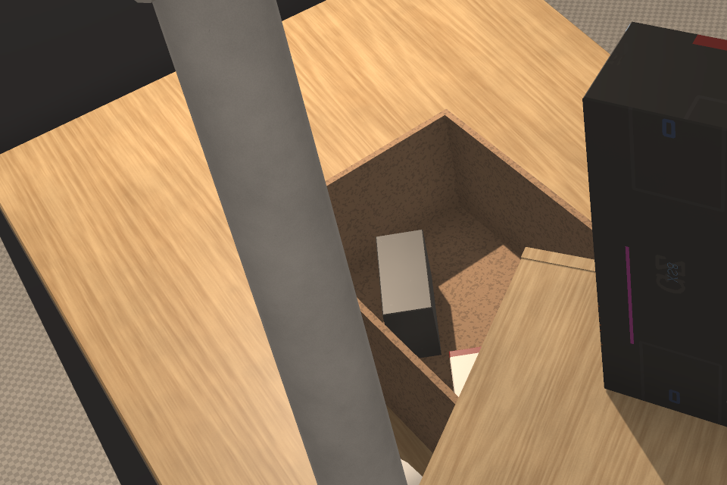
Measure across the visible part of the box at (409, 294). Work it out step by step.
Real size ≈ 4.5 cm
Endpoints: (381, 298), (433, 292)
Apparent size = sqrt((433 - 381)^2 + (298 - 292)^2) = 52 px
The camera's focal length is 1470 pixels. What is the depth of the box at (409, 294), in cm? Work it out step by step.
Depth = focal length * real size / apparent size = 1470 * 4.5 / 52 = 127.2 cm
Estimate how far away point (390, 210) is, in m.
1.369
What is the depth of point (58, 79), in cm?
158.1
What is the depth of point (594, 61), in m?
1.545
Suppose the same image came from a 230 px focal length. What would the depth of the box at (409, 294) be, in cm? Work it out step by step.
Depth = focal length * real size / apparent size = 230 * 4.5 / 52 = 19.9 cm
